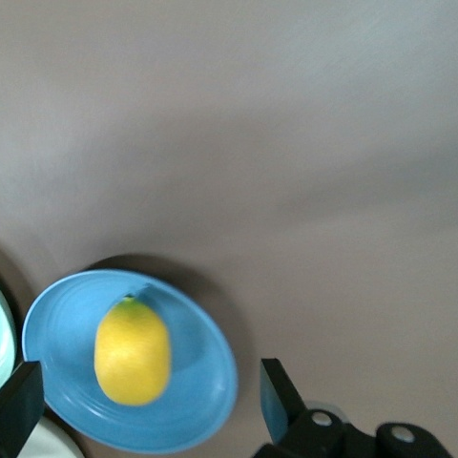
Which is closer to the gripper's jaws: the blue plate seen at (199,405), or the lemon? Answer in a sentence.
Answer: The lemon is nearer.
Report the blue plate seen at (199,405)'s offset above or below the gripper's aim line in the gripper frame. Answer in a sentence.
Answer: It's 0.121 m down in the gripper's frame.
